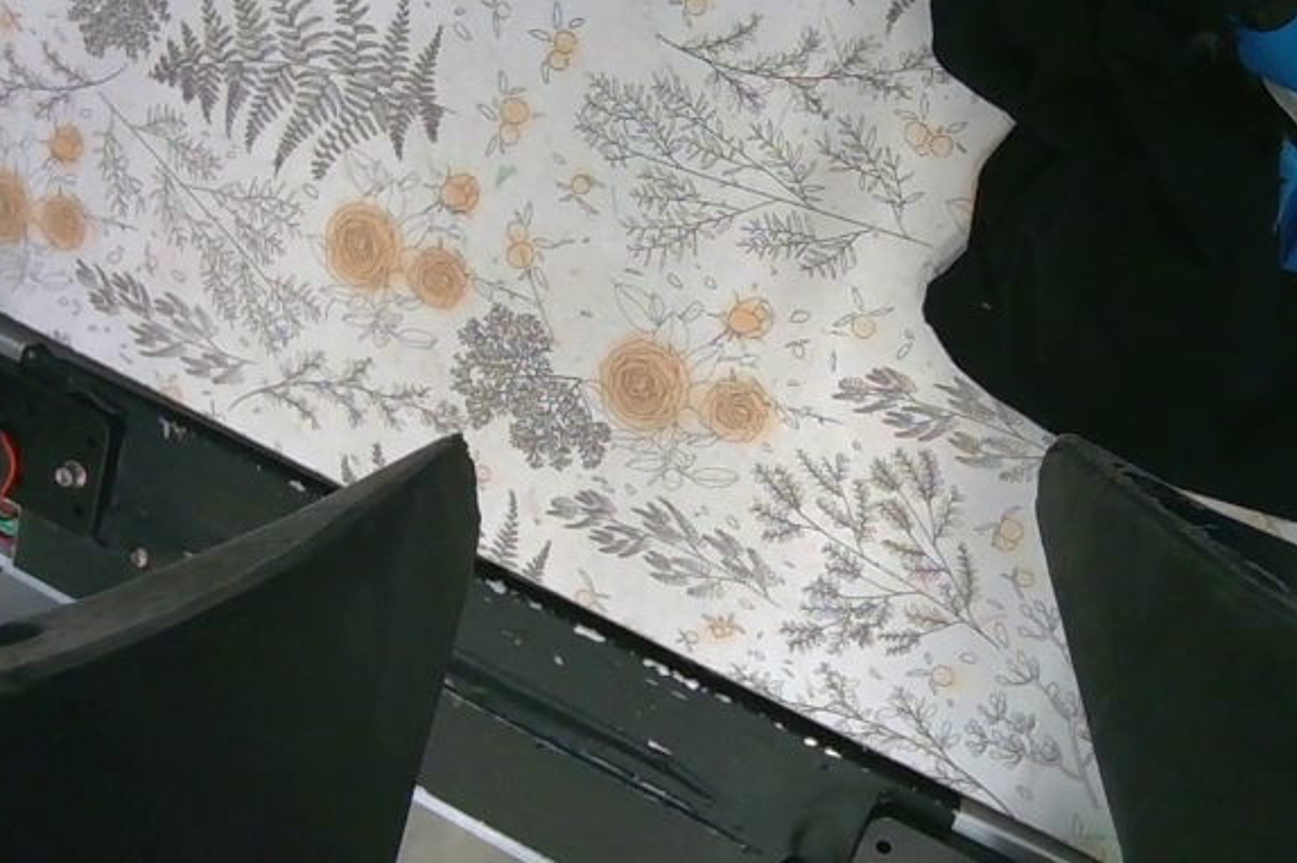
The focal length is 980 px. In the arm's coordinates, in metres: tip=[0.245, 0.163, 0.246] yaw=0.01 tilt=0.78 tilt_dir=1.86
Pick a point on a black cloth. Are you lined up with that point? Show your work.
Black cloth: at (1121, 315)
Where the gripper would land if lowered vertically: (927, 298)
Offset right in the image ≈ 0.067 m
Offset up in the image ≈ -0.001 m
Image right, in the arm's axes = (cos(yaw), sin(yaw)) = (cos(0.01), sin(0.01)) = (1.000, 0.010)
Image up, in the arm's axes = (-sin(yaw), cos(yaw)) = (-0.010, 1.000)
Move = offset right × image right + offset up × image up = 0.067 × (1.000, 0.010) + (-0.001) × (-0.010, 1.000) = (0.067, 0.000) m
Goal = tip + move = (0.245, 0.163) + (0.067, 0.000) = (0.312, 0.163) m
Length of the move = √(0.067² + 0.000²) = 0.067 m
Lined up (within 0.02 m)? 0.067 ≥ 0.02, so no
